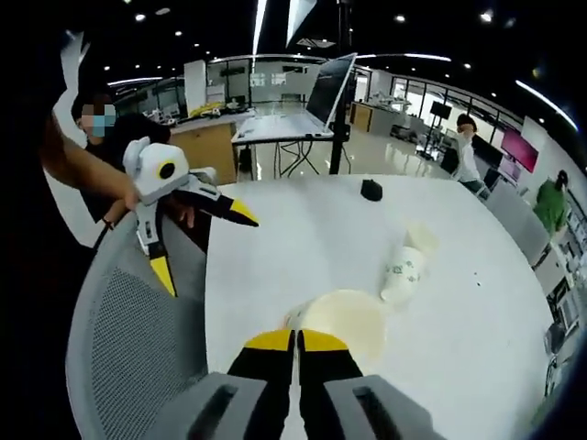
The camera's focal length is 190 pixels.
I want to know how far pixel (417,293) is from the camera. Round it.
around 31 cm
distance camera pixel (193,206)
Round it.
around 27 cm
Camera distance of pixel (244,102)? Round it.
around 493 cm
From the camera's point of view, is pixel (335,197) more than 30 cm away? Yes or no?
yes
